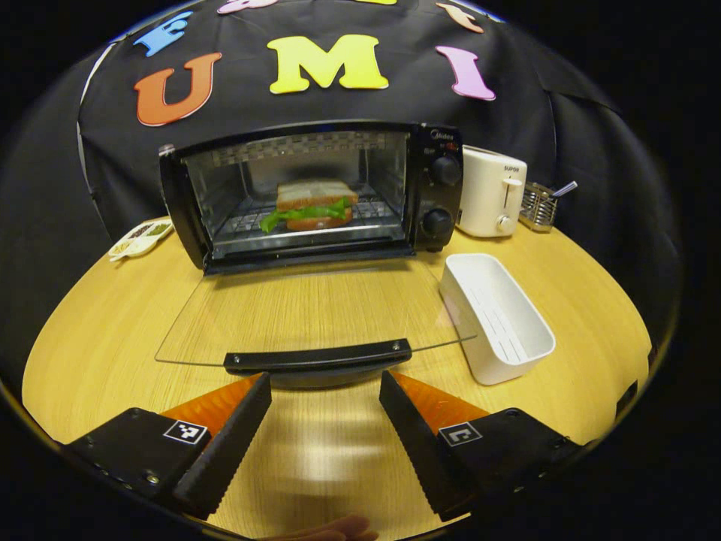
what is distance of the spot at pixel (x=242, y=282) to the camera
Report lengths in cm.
It's about 28.9 cm away.
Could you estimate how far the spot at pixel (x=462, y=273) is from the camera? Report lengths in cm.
Close to 25.0 cm.
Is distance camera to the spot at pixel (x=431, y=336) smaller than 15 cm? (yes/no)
No.
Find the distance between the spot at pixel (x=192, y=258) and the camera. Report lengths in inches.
It's roughly 10.2 in from the lens.
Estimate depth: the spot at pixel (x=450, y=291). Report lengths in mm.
Approximately 227 mm.
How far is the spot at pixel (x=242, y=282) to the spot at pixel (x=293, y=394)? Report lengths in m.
Straight line: 0.188 m.
